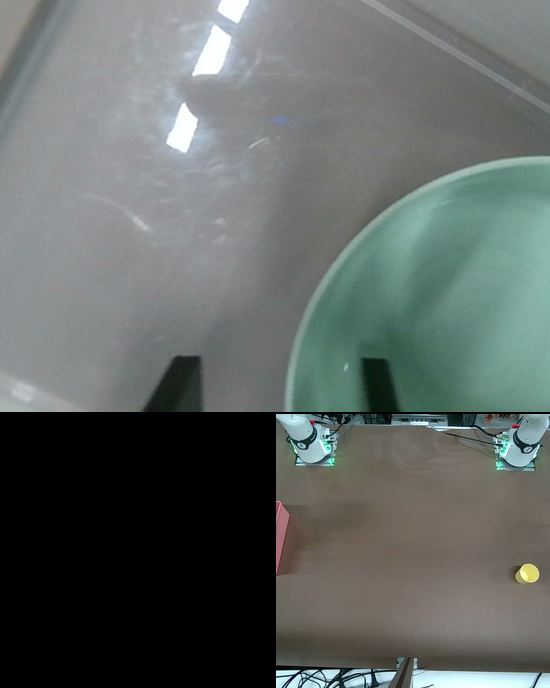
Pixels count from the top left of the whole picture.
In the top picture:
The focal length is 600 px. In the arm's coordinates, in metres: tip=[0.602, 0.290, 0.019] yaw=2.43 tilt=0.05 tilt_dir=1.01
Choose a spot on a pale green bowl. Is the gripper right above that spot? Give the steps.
Pale green bowl: at (546, 327)
Where the gripper would land: (280, 389)
Offset right in the image: about 0.082 m
Offset up in the image: about 0.006 m
Image right, in the arm's axes = (cos(yaw), sin(yaw)) = (cos(2.43), sin(2.43)) = (-0.757, 0.653)
Image up, in the arm's axes = (-sin(yaw), cos(yaw)) = (-0.653, -0.757)
Move = offset right * image right + offset up * image up = 0.082 * (-0.757, 0.653) + 0.006 * (-0.653, -0.757) = (-0.066, 0.049) m
Target = tip + move = (0.602, 0.290) + (-0.066, 0.049) = (0.536, 0.339) m
Distance to move = sqrt((-0.066)^2 + 0.049^2) = 0.082 m
Lined up (within 0.02 m)? 0.082 >= 0.02, so no
